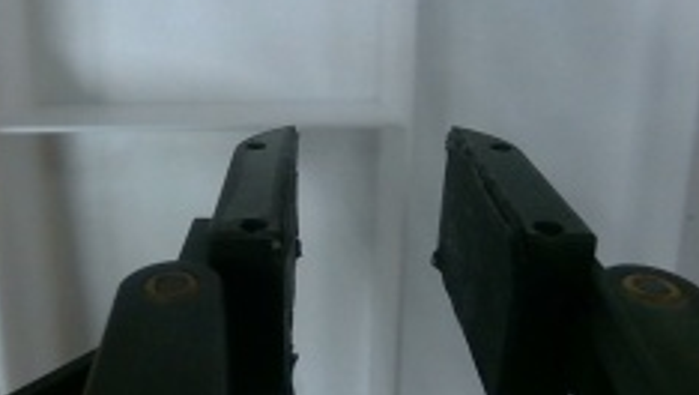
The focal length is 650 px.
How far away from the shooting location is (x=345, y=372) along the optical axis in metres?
0.163

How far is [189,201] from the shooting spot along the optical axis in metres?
0.144

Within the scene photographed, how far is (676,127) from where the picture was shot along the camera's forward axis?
15.8cm

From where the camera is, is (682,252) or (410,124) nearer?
(410,124)

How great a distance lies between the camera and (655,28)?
0.493 ft

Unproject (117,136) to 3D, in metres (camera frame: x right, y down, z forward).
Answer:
(-0.050, -0.013, 0.138)

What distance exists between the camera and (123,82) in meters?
0.135

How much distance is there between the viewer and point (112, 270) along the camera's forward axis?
0.146 meters

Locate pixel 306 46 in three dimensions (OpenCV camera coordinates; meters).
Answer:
(-0.010, -0.033, 0.138)

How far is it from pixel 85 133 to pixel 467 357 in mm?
106

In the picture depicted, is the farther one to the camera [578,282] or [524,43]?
[524,43]

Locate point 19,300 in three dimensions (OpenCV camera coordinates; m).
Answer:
(-0.075, 0.024, 0.145)

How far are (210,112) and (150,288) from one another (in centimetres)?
7.4

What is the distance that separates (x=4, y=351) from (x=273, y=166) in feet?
0.313

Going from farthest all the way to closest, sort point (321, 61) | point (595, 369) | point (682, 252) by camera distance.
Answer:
point (682, 252)
point (321, 61)
point (595, 369)

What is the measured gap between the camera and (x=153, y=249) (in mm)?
147

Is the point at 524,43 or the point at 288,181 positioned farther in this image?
the point at 524,43

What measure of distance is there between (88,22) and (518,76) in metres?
0.095

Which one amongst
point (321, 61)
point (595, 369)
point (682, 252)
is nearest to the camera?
point (595, 369)

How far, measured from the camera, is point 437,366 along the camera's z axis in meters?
0.166

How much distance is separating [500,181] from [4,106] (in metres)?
0.105

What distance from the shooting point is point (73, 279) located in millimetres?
146

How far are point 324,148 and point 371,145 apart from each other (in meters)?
0.011
